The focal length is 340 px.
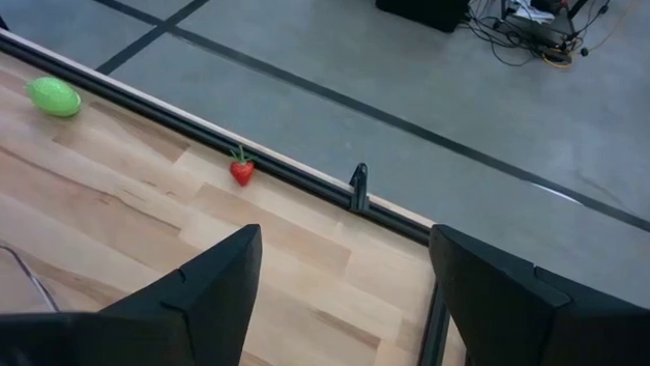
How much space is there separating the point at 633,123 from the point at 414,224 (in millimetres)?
2785

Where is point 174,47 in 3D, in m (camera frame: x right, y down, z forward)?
(-0.864, -0.778, 1.914)

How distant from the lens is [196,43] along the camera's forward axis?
6.475 feet

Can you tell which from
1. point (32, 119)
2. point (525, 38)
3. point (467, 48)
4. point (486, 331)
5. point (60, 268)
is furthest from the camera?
point (525, 38)

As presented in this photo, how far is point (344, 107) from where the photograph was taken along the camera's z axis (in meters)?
1.902

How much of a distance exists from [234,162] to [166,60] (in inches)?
66.77

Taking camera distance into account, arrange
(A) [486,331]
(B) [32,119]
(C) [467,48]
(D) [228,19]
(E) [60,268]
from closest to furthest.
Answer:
(A) [486,331] → (E) [60,268] → (B) [32,119] → (D) [228,19] → (C) [467,48]

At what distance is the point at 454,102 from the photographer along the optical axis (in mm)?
2124

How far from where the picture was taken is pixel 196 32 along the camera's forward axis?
2.027 metres

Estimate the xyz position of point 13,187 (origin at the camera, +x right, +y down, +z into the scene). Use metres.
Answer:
(-0.390, 0.005, 0.417)

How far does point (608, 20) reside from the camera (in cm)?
318.1

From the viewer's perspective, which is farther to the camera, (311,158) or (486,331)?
(311,158)

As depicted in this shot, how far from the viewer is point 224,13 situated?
218.7 cm

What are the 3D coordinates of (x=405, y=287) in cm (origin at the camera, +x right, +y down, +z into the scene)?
(10.4, 13.6, 43.6)

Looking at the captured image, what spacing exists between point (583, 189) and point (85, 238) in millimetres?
2294

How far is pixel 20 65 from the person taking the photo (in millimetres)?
524

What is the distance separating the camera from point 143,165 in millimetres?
466

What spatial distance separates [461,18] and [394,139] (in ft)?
4.679

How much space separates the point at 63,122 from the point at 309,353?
1.533 feet

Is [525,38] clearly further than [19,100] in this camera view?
Yes

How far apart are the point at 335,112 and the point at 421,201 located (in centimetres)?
67.4

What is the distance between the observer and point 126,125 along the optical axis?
49.7cm

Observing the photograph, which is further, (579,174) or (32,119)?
(579,174)
